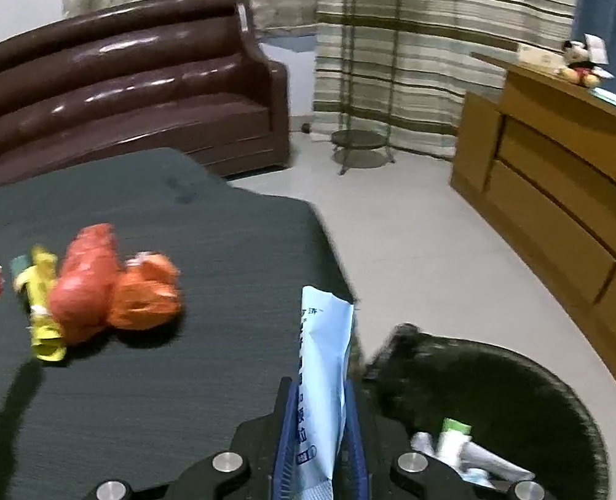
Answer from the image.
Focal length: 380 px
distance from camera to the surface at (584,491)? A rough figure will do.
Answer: Depth: 20 centimeters.
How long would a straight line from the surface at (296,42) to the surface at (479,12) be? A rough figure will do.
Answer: approx 104 centimeters
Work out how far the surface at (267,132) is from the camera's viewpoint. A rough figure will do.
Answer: About 168 centimeters.
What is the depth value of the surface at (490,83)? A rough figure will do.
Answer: It's 158 centimeters away.
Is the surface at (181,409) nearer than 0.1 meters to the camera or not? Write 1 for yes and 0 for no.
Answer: 0
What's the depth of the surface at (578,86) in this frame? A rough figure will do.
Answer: Depth: 83 centimeters.
